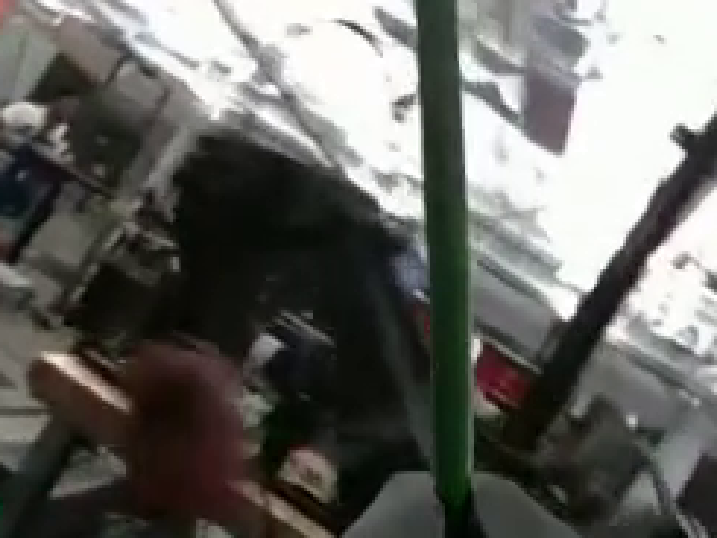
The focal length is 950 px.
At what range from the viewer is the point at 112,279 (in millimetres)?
5468

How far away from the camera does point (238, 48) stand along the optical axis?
17.540 ft

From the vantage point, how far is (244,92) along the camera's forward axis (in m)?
5.368

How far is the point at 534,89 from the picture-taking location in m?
4.702

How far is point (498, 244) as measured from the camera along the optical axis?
4.895 m

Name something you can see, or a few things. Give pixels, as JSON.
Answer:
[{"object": "stem", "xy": [437, 206]}]

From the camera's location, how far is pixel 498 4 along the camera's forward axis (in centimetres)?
445.1

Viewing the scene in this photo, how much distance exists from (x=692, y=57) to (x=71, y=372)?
2963 mm

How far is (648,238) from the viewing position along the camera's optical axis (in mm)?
1564

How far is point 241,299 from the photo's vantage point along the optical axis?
548 millimetres

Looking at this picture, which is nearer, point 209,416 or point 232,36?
point 209,416

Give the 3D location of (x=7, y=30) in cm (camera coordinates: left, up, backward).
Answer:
(199.0, 133.9, -551.6)

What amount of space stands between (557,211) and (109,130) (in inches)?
99.99

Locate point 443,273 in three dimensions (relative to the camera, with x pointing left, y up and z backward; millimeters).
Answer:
(-9, -1, -99)

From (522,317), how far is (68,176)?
2.672 metres

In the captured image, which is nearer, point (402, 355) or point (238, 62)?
point (402, 355)

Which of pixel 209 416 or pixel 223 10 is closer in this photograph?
pixel 209 416

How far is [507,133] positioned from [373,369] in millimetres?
4504
